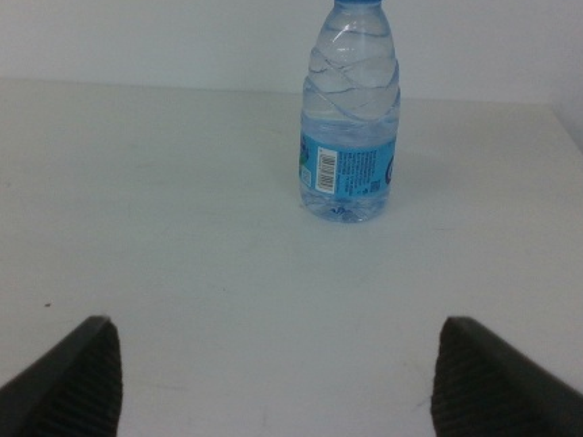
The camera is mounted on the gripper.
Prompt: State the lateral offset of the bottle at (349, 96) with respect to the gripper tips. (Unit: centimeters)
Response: For the bottle at (349, 96): 5.4 centimeters to the right.

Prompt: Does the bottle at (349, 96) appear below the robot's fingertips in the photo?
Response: No.

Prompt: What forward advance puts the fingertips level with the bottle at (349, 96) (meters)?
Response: Approx. 0.274 meters.

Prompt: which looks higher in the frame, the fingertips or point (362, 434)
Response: The fingertips are higher in the frame.

